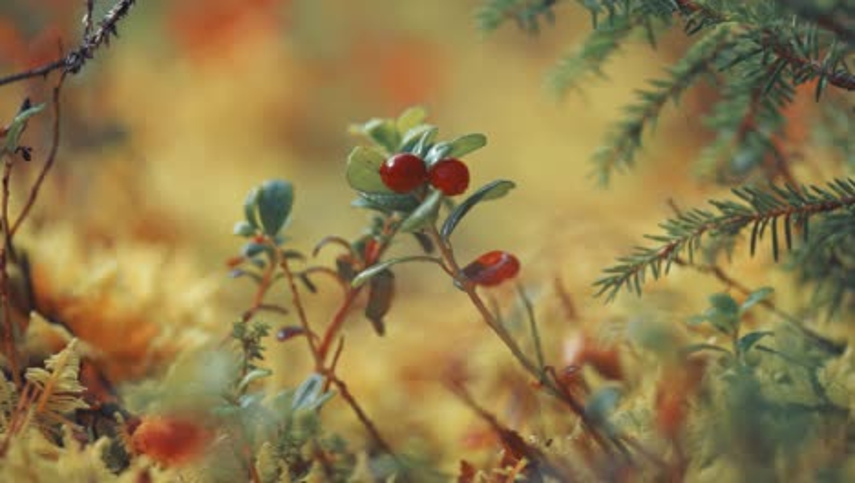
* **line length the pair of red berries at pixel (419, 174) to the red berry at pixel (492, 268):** 25 mm
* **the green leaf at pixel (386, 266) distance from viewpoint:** 235 mm
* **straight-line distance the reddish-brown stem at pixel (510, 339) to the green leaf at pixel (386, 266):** 25 mm
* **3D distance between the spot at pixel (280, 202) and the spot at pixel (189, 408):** 49 mm
